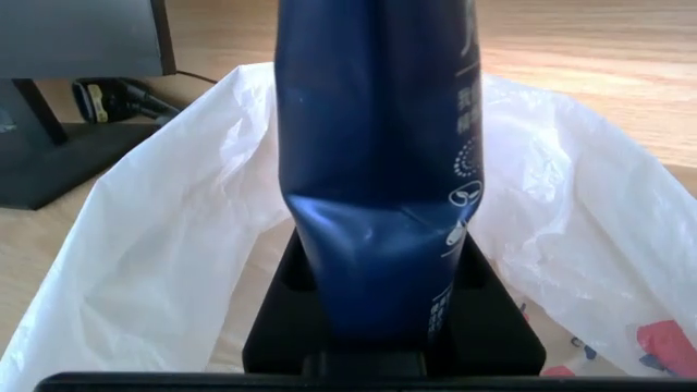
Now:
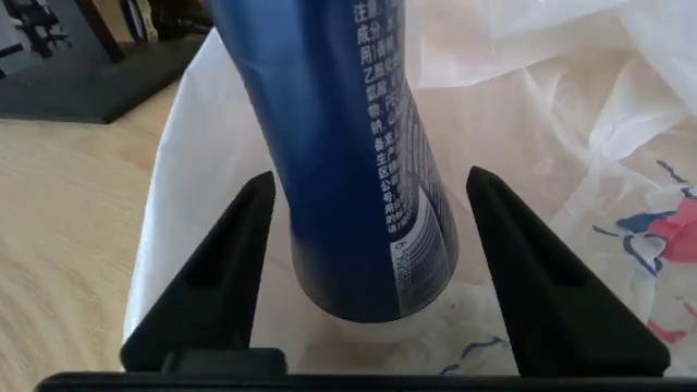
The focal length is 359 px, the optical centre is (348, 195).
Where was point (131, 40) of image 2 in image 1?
[80, 121]
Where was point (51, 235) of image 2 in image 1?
out of view
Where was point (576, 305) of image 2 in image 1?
on the gripper
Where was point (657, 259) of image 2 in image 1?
hidden
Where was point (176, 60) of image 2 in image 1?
[117, 145]
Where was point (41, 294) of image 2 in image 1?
out of view
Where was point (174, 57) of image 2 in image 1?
[115, 141]
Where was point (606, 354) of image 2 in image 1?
on the gripper
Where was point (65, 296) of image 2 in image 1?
out of view
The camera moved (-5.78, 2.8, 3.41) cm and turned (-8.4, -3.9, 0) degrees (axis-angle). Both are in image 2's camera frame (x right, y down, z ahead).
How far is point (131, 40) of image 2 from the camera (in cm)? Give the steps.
Same point in image 1: (80, 121)
Lens distortion: small
Corrected for the turn = (80, 121) rotated by (8.4, 3.9, 0) degrees = (106, 69)
Disparity in y = 69 − 40 = 29 px
Pixels from centre = 69 − 195 = -126 px
Depth = (focal length × move down − pixels from centre × move ahead) ÷ disparity = (359 × 2.8 − (-126) × 3.41) ÷ 29 = (1005.2 − (-429.66)) ÷ 29 = 1434.86 ÷ 29 = 49.5 cm
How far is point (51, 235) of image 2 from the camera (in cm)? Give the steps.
Same point in image 1: out of view, so can't triangulate
Depth ≈ 22.3 cm
